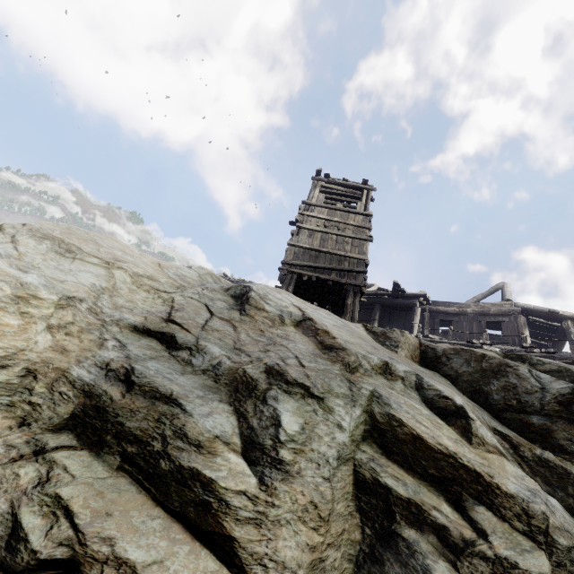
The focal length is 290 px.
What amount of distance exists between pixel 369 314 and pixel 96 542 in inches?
778

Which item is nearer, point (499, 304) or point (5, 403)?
point (5, 403)

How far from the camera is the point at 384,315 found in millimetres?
19672

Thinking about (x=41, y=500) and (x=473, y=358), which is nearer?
(x=41, y=500)

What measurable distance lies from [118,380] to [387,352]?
4.21 metres

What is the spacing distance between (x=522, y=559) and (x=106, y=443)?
12.7 ft

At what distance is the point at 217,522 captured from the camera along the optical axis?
2279 millimetres

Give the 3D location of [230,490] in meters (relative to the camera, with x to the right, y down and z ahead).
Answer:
(-0.45, 1.63, 2.30)

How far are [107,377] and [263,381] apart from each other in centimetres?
148

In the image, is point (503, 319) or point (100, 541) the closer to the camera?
point (100, 541)

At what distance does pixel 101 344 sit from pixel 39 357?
0.50 meters

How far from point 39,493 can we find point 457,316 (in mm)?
19494

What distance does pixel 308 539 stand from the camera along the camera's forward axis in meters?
2.42

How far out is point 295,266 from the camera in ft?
42.0

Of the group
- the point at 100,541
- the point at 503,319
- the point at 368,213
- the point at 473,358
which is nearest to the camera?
the point at 100,541

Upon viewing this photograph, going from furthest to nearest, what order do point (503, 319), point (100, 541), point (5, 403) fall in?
point (503, 319) → point (5, 403) → point (100, 541)

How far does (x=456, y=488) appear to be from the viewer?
2.99m

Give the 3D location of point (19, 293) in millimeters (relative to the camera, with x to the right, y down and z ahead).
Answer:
(-2485, 62, 2664)

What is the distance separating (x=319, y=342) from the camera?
403cm

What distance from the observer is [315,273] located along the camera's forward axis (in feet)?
40.8

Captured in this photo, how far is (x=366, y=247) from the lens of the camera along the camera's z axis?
512 inches

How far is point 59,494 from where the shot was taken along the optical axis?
2160 mm

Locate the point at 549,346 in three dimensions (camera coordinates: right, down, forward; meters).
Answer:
(16.24, 3.69, 17.77)
